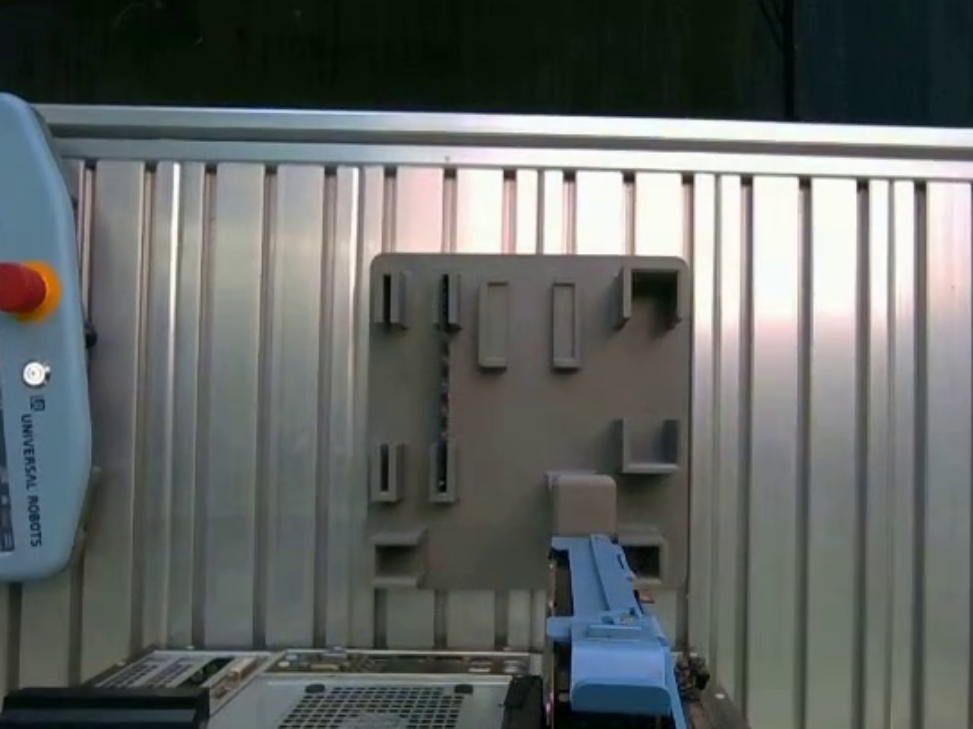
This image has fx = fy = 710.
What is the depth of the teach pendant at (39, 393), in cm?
43.1
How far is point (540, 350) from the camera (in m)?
0.456
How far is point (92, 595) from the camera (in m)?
0.456
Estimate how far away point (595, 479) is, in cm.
32.5
